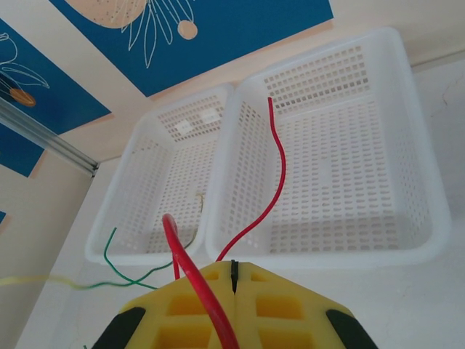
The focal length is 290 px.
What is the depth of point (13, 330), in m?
0.69
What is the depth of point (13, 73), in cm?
64.5
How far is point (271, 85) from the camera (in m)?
0.52
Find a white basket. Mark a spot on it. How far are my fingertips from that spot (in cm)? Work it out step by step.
Where the fingertips would meet: pixel (235, 276), depth ≈ 9.4 cm
White basket: pixel (362, 203), depth ≈ 39.1 cm
Ahead = object depth - fingertip depth = 39.1 - 9.4 = 29.7 cm
Right of the fingertips ≈ 17.9 cm
Down from the fingertips ≈ 0.6 cm
Total distance = √(ahead² + right² + down²) = √(29.7² + 17.9² + 0.6²) = 34.7 cm
